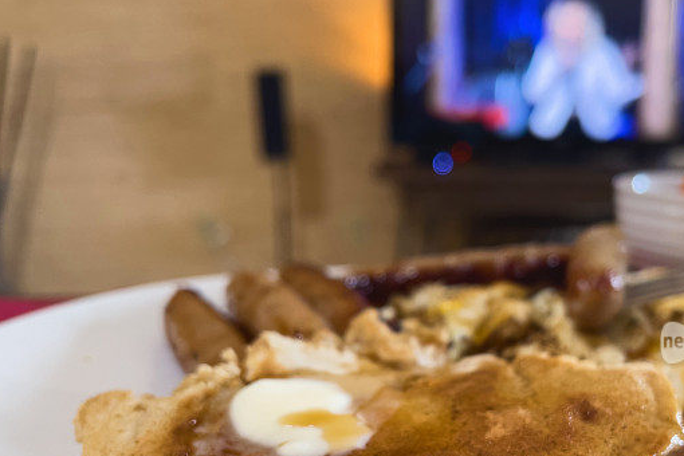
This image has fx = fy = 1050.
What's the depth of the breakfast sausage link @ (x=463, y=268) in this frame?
~37.7 centimeters.
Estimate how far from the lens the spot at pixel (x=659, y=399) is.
~24.1 centimeters.
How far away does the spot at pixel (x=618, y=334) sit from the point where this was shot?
~35.3 centimeters.
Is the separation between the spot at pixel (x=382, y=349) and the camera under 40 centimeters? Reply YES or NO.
YES.
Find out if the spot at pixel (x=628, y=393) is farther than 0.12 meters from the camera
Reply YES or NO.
YES.
